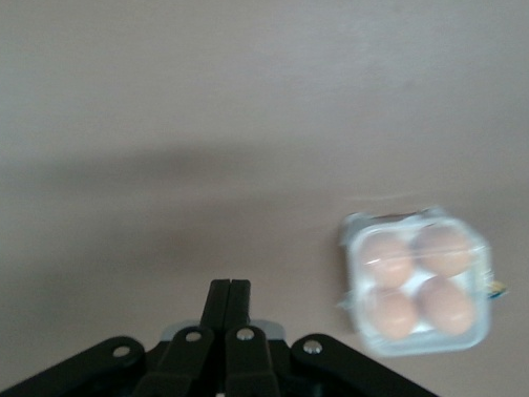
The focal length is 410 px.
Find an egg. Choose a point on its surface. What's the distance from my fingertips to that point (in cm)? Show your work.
Where the fingertips would meet: at (230, 303), depth ≈ 16.4 cm
Egg: at (445, 305), depth ≈ 31.8 cm
Ahead = object depth - fingertip depth = 31.8 - 16.4 = 15.4 cm
Right of the fingertips ≈ 16.0 cm
Down from the fingertips ≈ 6.0 cm
Distance = sqrt(ahead^2 + right^2 + down^2) = sqrt(15.4^2 + 16.0^2 + 6.0^2) = 23.0 cm
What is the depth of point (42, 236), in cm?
36.0
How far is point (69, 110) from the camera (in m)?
0.349
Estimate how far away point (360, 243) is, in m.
0.331
